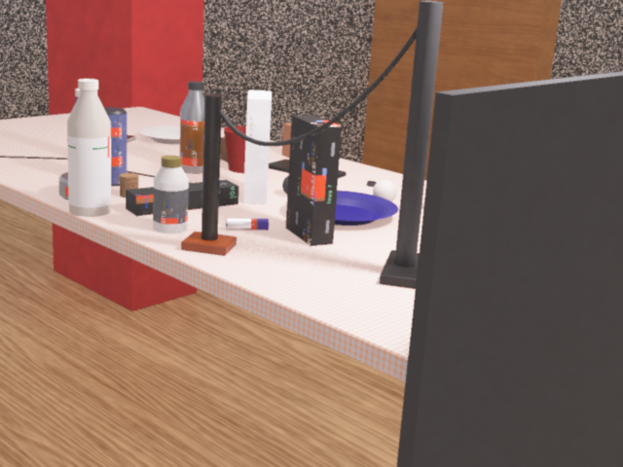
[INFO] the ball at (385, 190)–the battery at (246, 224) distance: 1 foot
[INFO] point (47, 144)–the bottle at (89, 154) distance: 2 feet
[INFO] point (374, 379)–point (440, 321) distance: 5 feet
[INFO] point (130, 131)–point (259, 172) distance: 2 feet
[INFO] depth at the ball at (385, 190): 5 feet
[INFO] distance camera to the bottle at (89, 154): 4 feet
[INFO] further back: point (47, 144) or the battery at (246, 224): point (47, 144)
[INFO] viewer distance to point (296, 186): 4 feet
